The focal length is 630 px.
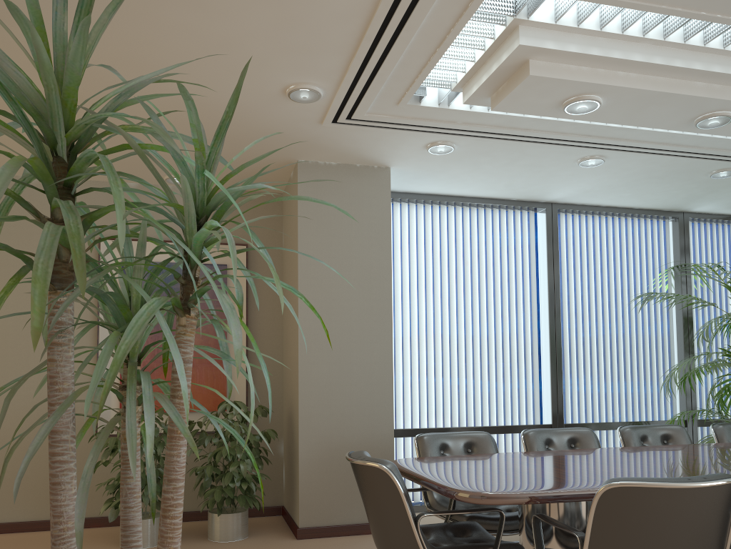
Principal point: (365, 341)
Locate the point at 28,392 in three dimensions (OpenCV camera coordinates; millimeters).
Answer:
(-2876, 430, 5368)

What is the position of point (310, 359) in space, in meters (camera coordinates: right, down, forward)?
(-0.45, 0.14, 5.06)

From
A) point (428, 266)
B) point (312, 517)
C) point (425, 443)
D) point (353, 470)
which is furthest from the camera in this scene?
point (428, 266)

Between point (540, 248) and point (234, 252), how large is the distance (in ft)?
19.7

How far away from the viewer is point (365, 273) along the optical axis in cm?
523

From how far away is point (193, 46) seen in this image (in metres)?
3.38

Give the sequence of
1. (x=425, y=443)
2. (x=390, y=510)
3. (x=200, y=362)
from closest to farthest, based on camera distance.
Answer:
(x=390, y=510)
(x=425, y=443)
(x=200, y=362)

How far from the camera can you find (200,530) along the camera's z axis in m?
5.27

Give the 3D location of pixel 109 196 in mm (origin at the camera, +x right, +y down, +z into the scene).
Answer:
(-2290, -1299, 5634)

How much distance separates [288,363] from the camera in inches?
220

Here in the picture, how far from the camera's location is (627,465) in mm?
3513

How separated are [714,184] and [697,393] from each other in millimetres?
2308

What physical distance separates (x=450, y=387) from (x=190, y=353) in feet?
17.0

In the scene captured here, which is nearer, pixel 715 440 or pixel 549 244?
pixel 715 440

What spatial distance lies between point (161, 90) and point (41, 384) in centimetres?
307

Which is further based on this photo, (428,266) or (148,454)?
(428,266)

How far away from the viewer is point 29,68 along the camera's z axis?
3.61 metres

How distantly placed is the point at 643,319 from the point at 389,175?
3402 millimetres

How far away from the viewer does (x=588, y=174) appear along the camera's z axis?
5576mm

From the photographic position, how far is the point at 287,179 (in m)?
5.63

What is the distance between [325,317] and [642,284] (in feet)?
12.4

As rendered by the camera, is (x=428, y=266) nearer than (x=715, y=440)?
No

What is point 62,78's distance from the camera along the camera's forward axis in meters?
1.17
